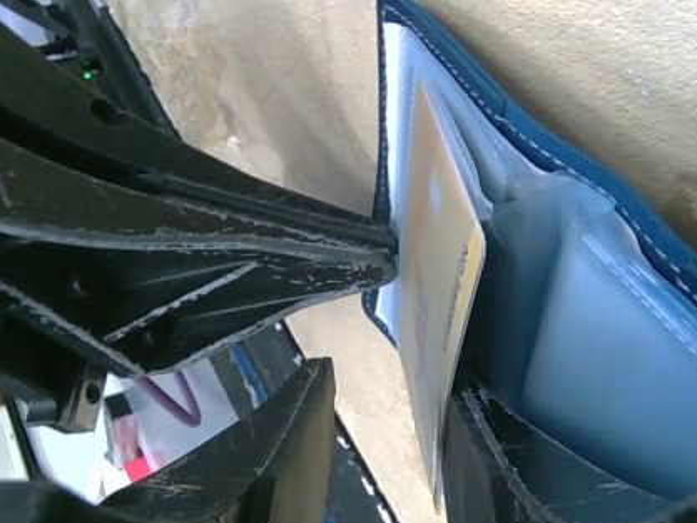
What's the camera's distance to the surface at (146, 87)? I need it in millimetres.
Approximately 356 mm

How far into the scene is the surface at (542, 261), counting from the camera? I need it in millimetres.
Approximately 119 mm

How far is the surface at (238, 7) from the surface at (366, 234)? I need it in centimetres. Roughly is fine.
Approximately 11 cm

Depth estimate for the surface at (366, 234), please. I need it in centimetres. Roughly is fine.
Approximately 17 cm

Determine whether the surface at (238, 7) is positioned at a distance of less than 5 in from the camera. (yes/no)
No

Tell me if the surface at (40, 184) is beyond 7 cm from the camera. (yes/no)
Yes

